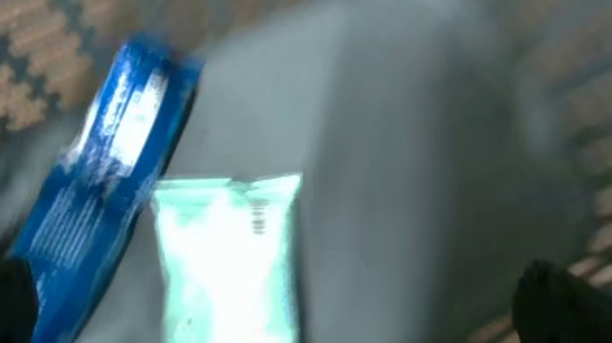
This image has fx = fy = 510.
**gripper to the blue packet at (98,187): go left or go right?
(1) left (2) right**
1

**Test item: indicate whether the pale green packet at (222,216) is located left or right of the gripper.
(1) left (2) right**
1

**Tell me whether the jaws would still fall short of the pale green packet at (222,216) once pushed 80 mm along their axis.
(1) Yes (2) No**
1

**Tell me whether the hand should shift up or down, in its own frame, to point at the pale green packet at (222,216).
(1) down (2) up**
1

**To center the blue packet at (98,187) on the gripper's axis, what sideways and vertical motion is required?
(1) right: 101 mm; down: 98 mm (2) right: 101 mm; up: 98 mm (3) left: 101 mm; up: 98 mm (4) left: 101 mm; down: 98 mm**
4

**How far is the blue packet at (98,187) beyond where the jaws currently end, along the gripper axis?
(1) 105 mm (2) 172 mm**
2

